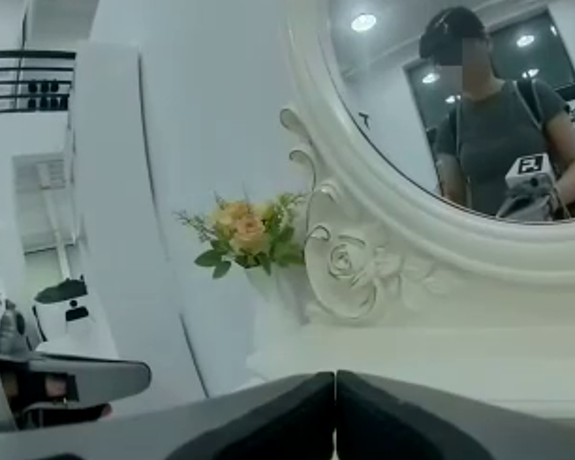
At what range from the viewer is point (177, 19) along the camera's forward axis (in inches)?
29.46

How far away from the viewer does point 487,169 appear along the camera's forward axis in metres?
0.236

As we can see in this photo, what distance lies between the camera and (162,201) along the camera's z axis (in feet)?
3.113

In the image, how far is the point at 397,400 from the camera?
77 millimetres

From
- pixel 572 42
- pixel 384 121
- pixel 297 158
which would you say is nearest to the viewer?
pixel 572 42

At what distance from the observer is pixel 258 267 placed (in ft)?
1.472

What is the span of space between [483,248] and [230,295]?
0.596m

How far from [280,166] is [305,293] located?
21.5 centimetres

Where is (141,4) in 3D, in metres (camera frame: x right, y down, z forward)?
(-0.685, -0.995, 1.038)

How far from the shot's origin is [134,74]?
100.6 cm

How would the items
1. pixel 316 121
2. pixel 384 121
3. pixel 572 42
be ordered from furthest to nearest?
1. pixel 316 121
2. pixel 384 121
3. pixel 572 42

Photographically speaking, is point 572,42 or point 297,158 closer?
point 572,42

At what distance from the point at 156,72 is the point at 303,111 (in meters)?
0.817

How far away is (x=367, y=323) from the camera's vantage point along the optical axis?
0.349 meters

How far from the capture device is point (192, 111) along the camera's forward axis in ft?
2.315

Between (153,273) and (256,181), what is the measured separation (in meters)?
0.643

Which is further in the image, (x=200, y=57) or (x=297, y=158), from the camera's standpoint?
(x=200, y=57)

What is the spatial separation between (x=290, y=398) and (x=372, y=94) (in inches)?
13.44

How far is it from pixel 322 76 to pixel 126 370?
1.272ft

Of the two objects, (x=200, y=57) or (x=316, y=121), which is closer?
(x=316, y=121)

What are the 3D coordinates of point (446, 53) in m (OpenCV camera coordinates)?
(0.167, -0.197, 0.251)

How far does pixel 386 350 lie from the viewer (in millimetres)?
279

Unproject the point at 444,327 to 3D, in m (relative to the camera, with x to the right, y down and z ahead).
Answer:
(0.171, 0.109, 0.272)
